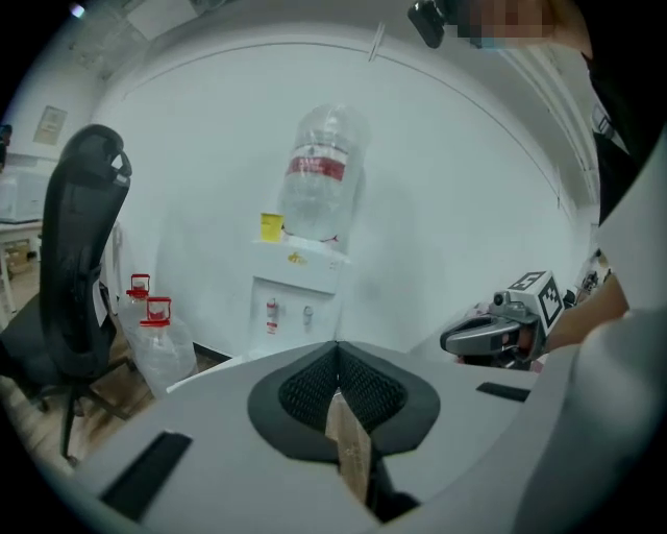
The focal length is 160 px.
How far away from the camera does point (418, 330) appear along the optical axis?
31.90 inches

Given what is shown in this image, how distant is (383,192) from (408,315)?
2.115 feet

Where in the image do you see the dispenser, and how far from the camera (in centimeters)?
[295, 305], 47.5 centimeters

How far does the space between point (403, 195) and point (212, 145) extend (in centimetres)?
101.3

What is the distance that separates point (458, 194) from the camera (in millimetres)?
686

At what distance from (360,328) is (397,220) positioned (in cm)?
57.0

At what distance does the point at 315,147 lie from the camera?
402 mm

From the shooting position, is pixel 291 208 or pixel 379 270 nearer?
pixel 291 208

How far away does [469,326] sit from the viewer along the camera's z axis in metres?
0.19

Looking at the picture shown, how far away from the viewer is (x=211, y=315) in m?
0.74

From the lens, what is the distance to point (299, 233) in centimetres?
49.7

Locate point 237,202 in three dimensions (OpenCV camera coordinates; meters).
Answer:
(-0.455, -0.301, 0.640)

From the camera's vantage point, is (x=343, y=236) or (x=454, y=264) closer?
(x=343, y=236)

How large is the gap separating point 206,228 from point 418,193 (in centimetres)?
106.4

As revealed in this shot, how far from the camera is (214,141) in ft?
1.86

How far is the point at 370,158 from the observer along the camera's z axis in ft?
2.10

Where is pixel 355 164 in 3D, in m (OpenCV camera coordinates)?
(0.074, -0.350, 0.478)

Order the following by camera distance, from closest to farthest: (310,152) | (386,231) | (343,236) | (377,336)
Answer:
(310,152) < (343,236) < (386,231) < (377,336)
